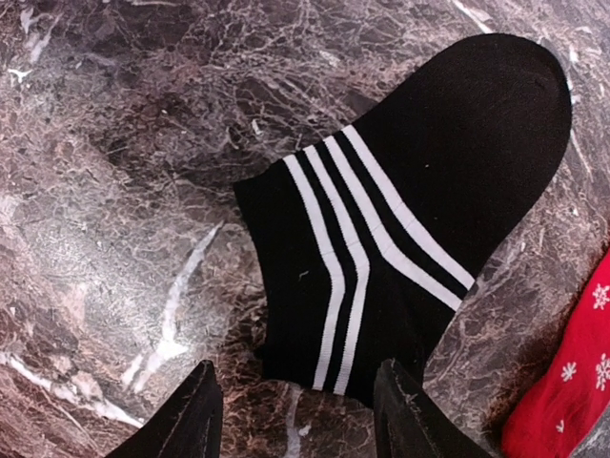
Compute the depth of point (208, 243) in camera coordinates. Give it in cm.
10.7 centimetres
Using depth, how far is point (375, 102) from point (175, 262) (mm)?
92 millimetres
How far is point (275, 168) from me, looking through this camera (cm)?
10.8 centimetres
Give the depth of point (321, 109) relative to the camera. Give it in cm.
11.2 centimetres
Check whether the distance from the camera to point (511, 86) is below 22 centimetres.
yes
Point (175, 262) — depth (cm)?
10.6 centimetres
